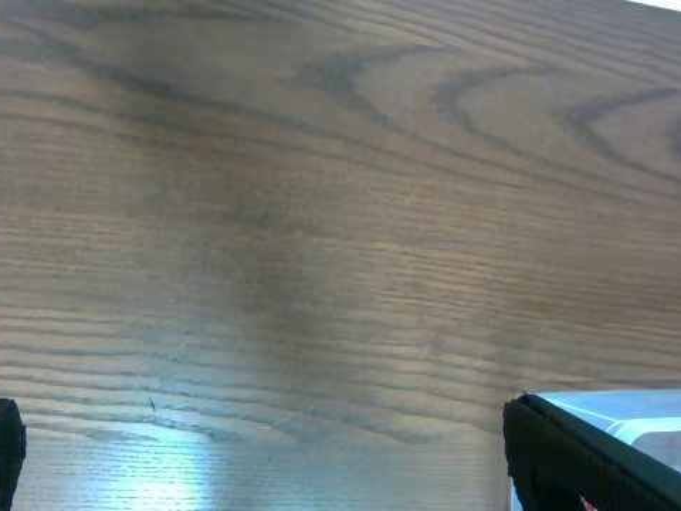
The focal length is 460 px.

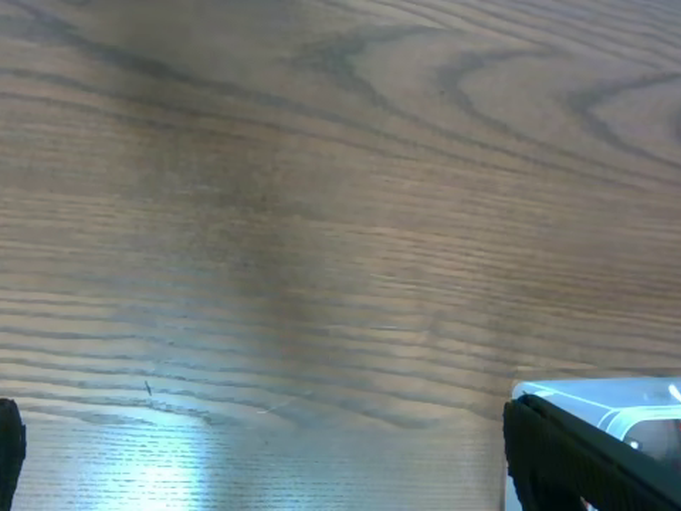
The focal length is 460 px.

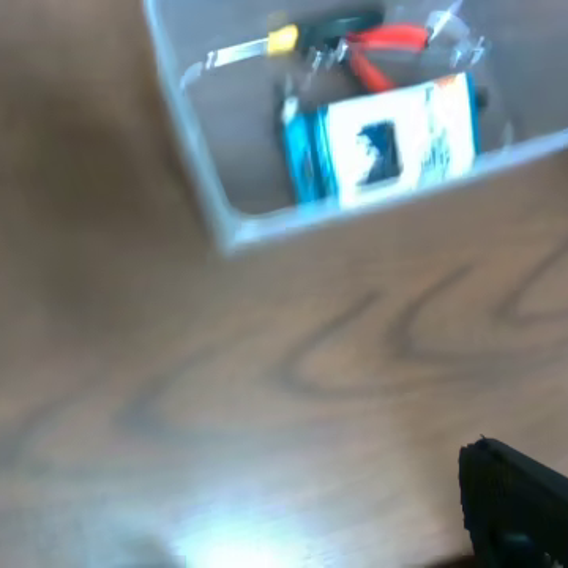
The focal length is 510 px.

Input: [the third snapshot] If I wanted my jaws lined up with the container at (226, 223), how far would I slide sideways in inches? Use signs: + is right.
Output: 0.3
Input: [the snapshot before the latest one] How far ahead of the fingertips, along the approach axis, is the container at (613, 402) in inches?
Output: 7.9
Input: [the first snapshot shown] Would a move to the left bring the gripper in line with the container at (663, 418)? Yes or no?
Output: No.
